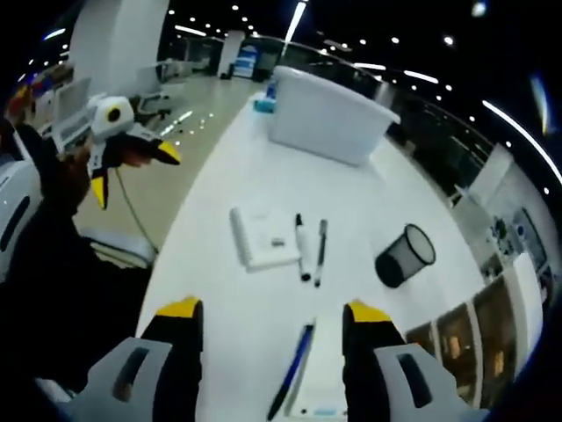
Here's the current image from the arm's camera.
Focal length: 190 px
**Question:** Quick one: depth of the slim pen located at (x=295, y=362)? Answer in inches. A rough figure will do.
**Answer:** Along the camera's viewing axis, the slim pen located at (x=295, y=362) is 7 in out.

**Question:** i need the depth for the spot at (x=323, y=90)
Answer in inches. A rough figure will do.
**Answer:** The photo places the spot at (x=323, y=90) at a depth of 16 in.

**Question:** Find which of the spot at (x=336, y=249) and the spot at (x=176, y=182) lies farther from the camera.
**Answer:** Looking at the spot at (x=336, y=249) and the spot at (x=176, y=182), the one further back is the spot at (x=176, y=182).

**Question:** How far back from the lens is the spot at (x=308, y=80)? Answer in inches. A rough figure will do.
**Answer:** The spot at (x=308, y=80) appears at a camera distance of 15 in.

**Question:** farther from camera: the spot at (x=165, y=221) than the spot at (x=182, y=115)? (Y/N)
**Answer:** N

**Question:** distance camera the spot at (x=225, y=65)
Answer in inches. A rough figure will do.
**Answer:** The spot at (x=225, y=65) has a depth from the camera of 186 in.

